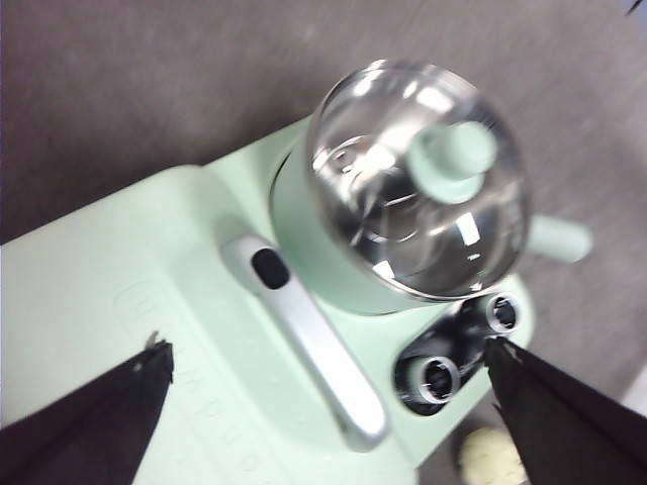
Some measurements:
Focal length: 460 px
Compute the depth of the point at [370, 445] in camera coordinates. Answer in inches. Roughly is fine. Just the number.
10
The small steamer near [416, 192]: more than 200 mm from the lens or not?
Yes
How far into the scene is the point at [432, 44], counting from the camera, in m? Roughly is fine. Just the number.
0.52
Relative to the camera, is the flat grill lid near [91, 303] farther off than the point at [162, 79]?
No
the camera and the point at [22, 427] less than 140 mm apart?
Yes
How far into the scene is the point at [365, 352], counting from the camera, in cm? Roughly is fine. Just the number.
33
